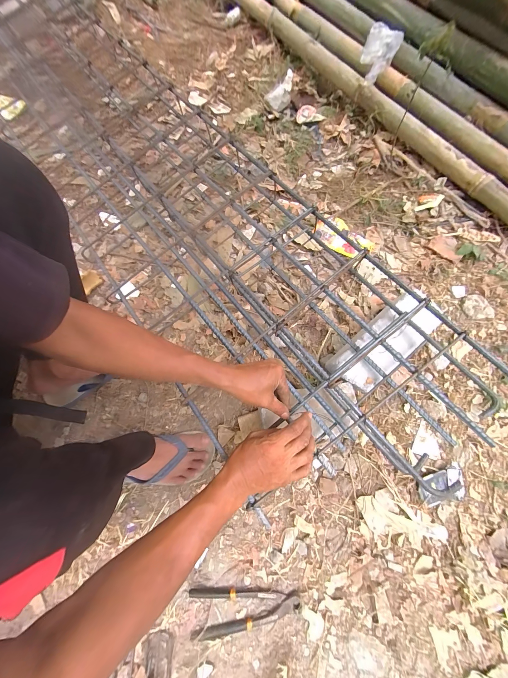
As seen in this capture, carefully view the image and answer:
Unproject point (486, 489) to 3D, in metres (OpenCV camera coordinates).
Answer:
(0.508, 0.328, 0.538)

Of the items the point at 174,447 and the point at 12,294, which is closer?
the point at 12,294

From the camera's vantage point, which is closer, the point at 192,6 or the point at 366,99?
the point at 366,99

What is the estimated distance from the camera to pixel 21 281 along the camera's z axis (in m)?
0.264

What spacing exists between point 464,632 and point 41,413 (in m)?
0.862

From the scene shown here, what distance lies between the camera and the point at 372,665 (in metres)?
0.459

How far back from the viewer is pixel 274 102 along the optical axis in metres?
0.857

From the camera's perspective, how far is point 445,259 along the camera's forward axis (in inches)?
27.76

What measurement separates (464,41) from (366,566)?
1.379 metres

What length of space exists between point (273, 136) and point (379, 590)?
127.7cm

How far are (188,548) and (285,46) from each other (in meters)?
1.460

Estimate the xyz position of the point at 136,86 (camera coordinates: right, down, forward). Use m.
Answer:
(-0.444, -0.957, 0.934)

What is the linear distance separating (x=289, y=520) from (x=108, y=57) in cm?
167.4

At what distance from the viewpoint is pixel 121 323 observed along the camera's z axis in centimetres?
34.8

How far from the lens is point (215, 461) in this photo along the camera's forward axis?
1.873 ft

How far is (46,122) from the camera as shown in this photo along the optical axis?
88.0 cm

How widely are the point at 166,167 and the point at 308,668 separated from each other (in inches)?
51.56

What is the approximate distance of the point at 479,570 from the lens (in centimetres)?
48.0

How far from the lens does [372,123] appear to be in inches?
31.82

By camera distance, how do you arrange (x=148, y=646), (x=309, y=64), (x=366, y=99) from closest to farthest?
(x=148, y=646)
(x=366, y=99)
(x=309, y=64)

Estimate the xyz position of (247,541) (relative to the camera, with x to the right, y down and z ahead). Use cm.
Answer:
(-1.4, 43.1, 52.6)

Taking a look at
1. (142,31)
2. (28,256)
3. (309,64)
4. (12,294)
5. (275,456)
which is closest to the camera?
(12,294)

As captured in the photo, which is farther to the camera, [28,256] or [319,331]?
[319,331]
